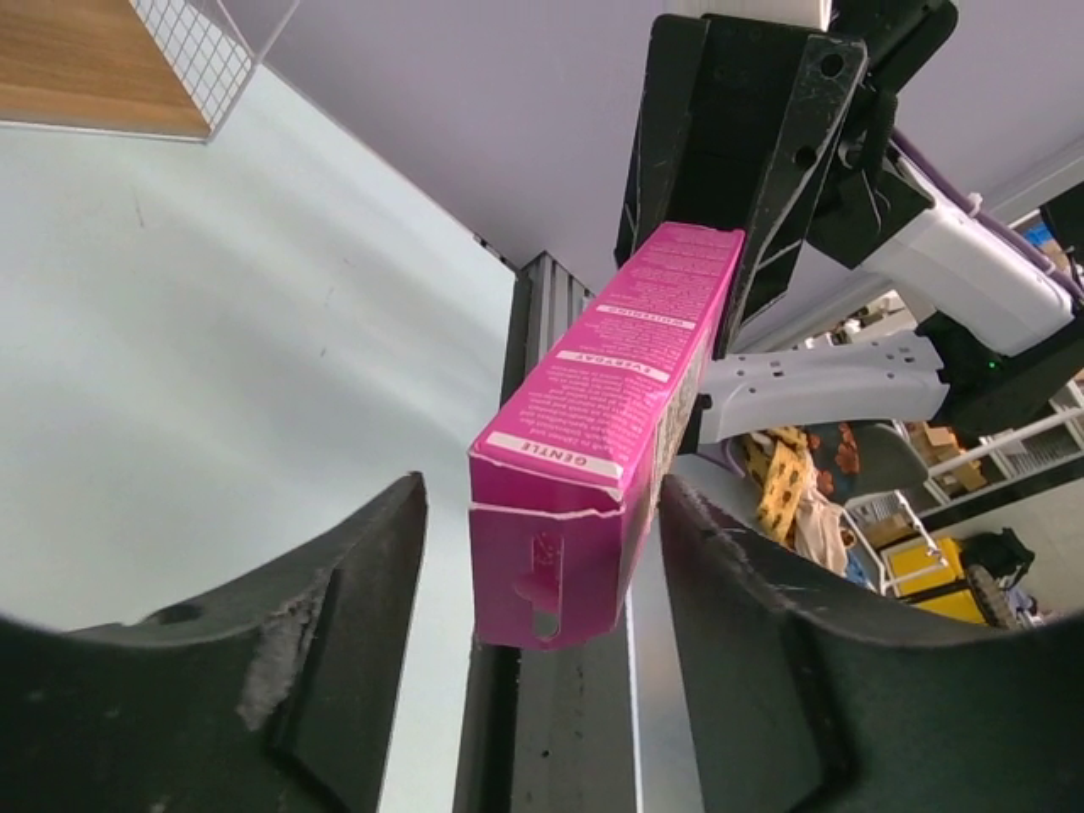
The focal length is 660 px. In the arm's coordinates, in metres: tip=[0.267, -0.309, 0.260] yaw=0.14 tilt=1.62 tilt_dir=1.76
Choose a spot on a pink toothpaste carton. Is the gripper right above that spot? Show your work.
Pink toothpaste carton: pixel (569, 461)
Where the gripper would land: (539, 490)
Gap right in the picture ≈ -0.014 m (measured in the arm's xy plane; from this camera angle, the point appears right of the landing spot)
Gap up in the picture ≈ -0.013 m (measured in the arm's xy plane; from this camera angle, the point appears above the landing spot)
Picture right, in the arm's axes = (cos(yaw), sin(yaw)) = (cos(0.14), sin(0.14)) = (0.990, 0.140)
Picture up, in the arm's axes = (-sin(yaw), cos(yaw)) = (-0.140, 0.990)
Move = gap right · picture right + gap up · picture up = -0.014 · (0.990, 0.140) + (-0.013) · (-0.140, 0.990) = (-0.012, -0.015) m
Goal = tip + move = (0.267, -0.309) + (-0.012, -0.015) = (0.255, -0.324) m
Length of the move = √((-0.012)² + (-0.015)²) = 0.019 m
Lined up (within 0.02 m)? 0.019 < 0.02, so yes
